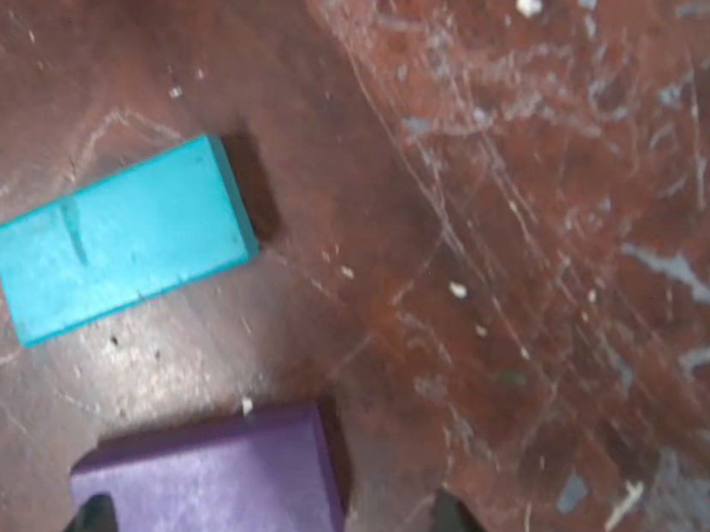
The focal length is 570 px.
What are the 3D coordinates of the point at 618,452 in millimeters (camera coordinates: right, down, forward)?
(58, 38, 148)

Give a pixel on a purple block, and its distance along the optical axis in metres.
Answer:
[208, 497], 0.135 metres

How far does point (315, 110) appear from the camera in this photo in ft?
0.458

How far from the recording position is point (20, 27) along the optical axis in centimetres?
13.8

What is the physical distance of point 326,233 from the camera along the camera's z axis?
0.143m

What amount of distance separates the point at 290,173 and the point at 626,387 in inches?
3.54

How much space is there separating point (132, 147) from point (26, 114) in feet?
0.102

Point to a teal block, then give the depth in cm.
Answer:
[119, 239], 12.9 cm

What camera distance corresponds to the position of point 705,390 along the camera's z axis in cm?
14.6

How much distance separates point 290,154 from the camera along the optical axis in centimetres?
14.1

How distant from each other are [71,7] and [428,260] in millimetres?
111

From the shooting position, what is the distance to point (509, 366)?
14.6cm

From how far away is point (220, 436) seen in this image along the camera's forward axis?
0.446 feet

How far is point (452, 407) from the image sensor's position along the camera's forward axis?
14.8 cm

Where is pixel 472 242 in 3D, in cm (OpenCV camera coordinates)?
(2.7, -0.6, 14.3)

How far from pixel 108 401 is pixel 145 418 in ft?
0.035
